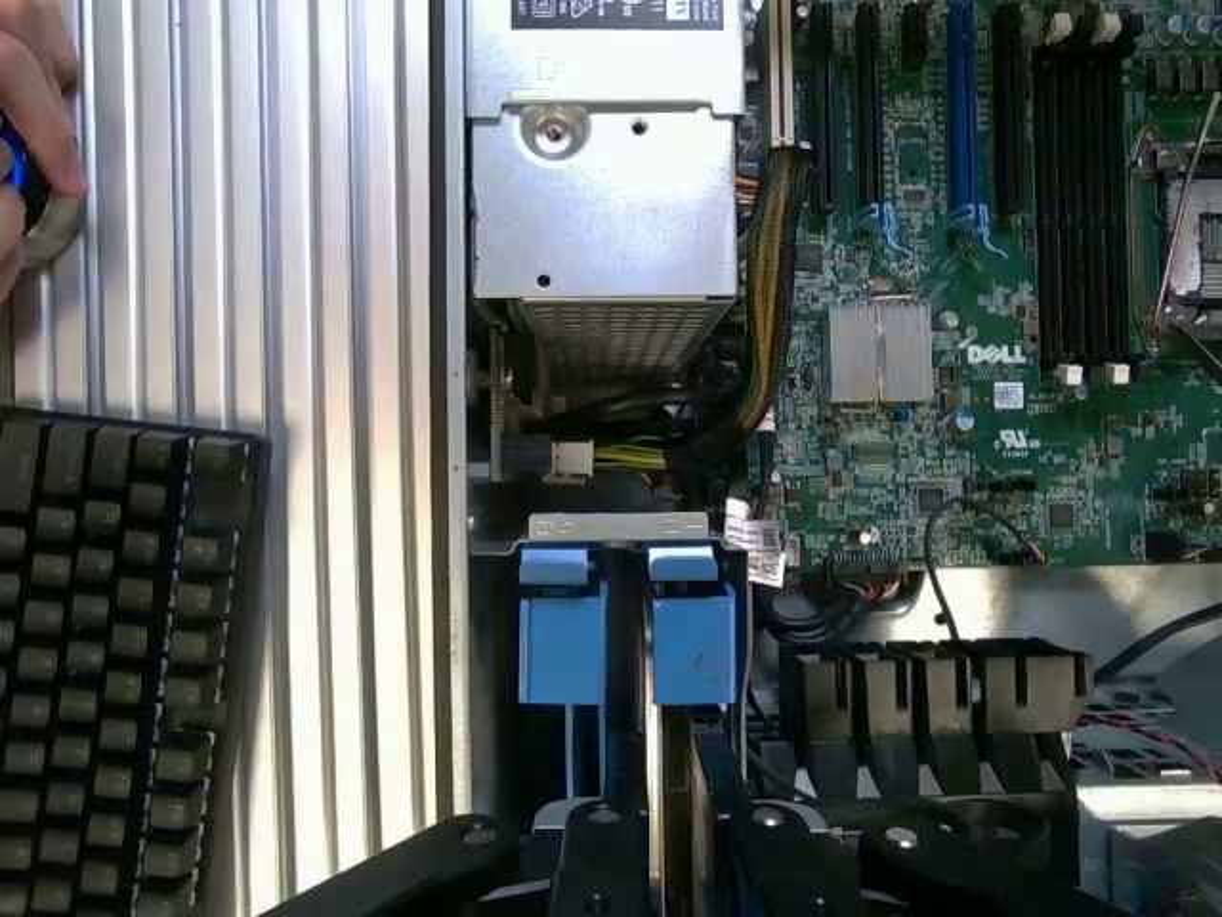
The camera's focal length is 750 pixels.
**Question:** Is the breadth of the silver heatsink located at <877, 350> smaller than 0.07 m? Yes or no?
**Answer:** Yes

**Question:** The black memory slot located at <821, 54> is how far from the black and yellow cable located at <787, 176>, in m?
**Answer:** 0.120

